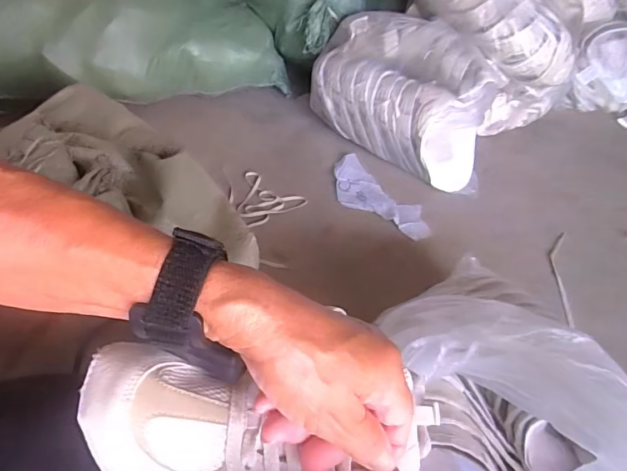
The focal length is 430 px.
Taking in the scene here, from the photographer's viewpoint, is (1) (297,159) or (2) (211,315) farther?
(1) (297,159)

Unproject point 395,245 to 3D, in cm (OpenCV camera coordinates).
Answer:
(17.9, 2.1, 94.3)

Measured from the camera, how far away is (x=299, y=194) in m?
1.036

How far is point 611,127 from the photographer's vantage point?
51.22 inches

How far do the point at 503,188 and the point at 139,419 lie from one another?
1023mm

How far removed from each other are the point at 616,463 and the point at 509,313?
0.208m

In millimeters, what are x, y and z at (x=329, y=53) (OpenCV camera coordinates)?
(42, -477, 1137)

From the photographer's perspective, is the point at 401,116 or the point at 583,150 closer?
the point at 401,116

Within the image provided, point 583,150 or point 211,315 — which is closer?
point 211,315

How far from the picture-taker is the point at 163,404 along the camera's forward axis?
0.767 ft

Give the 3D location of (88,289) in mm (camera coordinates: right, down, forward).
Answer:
(-107, 26, 205)

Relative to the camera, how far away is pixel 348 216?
3.289 ft

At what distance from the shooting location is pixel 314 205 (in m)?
1.013

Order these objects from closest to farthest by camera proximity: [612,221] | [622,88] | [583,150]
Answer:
[612,221]
[583,150]
[622,88]

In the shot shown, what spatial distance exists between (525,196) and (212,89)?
86.7 cm

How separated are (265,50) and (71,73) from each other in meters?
0.510

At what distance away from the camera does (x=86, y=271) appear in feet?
0.654

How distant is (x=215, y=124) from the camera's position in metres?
1.148

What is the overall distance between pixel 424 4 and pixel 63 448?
3.717 ft

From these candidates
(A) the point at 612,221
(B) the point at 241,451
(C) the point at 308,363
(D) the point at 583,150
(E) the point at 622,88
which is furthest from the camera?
(E) the point at 622,88

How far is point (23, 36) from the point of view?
1053mm

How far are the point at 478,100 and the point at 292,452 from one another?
2.982 feet

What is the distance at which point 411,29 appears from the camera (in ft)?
3.333
